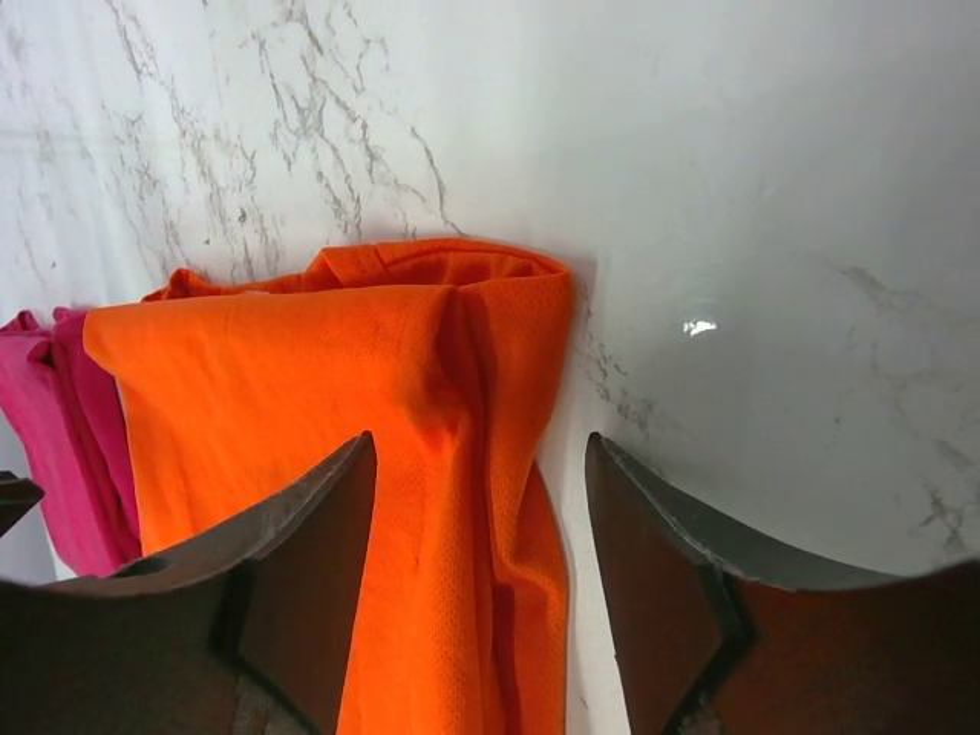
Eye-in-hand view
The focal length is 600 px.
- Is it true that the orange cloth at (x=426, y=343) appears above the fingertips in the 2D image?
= yes
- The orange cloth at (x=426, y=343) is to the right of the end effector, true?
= no
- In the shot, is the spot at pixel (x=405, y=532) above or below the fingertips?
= below
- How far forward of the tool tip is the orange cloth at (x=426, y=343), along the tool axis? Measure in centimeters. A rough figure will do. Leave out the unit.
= 2
